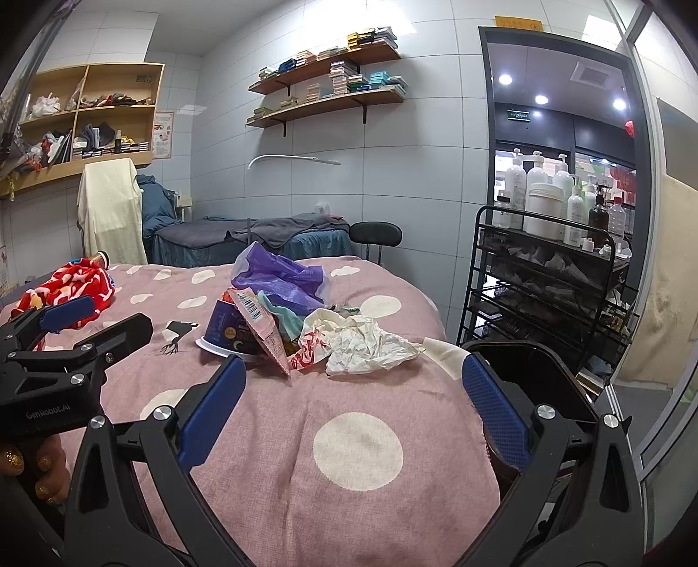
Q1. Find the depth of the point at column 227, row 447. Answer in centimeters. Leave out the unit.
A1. 16.0

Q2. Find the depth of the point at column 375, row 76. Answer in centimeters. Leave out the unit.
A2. 114.6

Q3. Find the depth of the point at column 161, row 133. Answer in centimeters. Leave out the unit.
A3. 214.1

